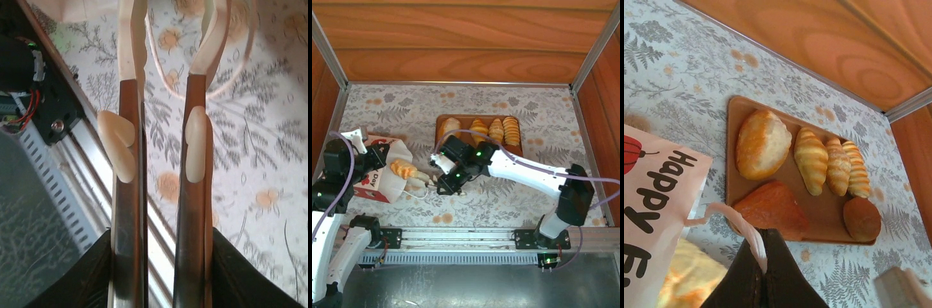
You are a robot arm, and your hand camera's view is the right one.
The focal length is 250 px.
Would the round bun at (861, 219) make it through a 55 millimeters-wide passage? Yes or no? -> no
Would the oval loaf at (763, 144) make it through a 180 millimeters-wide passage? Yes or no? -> yes
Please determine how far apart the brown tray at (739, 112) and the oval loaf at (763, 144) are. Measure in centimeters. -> It comes to 10.7 centimeters.
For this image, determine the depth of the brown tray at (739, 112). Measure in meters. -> Depth: 0.483 meters.
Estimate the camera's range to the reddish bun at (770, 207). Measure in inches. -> Approximately 15.5 inches.
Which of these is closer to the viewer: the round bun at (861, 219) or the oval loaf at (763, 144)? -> The nearer one is the oval loaf.
